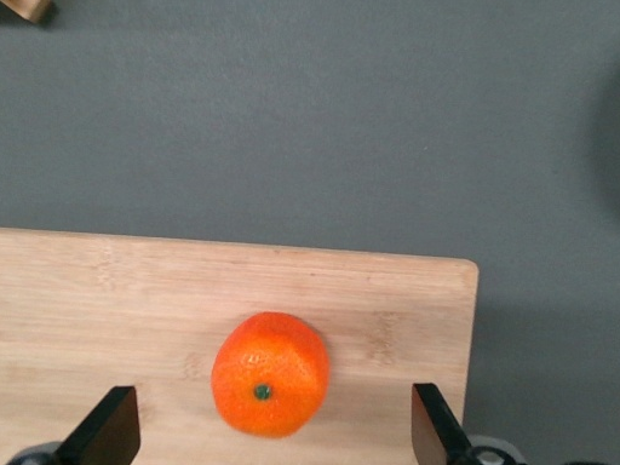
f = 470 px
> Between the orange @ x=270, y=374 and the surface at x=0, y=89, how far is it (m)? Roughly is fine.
0.26 m
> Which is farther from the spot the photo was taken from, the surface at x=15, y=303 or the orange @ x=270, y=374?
the surface at x=15, y=303
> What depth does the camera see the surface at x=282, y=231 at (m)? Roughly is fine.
0.31 m
